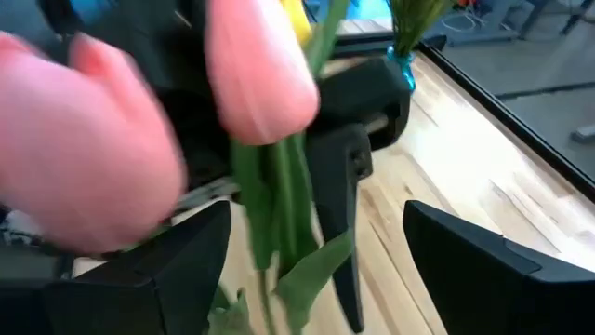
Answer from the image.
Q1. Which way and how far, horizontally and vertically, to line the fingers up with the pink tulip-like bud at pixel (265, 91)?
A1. 1.9cm left, 4.5cm up

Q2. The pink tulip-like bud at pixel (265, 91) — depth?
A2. 8.3cm

